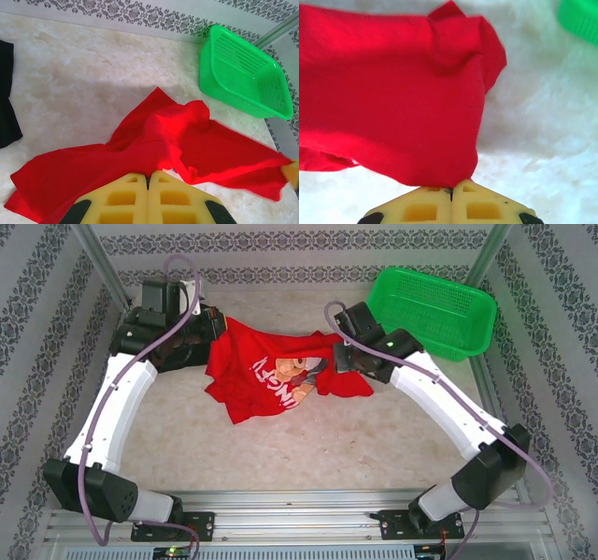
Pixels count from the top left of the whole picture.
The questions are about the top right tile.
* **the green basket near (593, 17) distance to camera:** 26.0 centimeters
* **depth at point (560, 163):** 30.8 centimeters
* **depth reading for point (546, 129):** 31.7 centimeters
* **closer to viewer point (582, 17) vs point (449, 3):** point (582, 17)
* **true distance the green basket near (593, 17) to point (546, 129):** 15.8 centimeters
